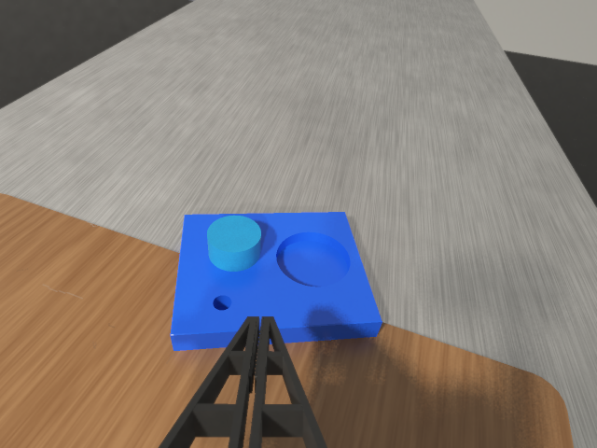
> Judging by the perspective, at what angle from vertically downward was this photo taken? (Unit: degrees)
48
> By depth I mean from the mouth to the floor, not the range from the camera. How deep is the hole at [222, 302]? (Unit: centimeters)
1.0
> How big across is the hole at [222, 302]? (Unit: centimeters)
0.9
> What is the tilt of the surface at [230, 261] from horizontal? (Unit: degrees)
90
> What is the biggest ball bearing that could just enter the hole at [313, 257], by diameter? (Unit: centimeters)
4.3
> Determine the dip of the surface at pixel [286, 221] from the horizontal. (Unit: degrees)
0
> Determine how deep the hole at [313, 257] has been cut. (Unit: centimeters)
0.8
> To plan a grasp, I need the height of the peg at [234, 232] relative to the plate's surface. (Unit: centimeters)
1.5
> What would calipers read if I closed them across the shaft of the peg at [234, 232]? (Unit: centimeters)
3.0
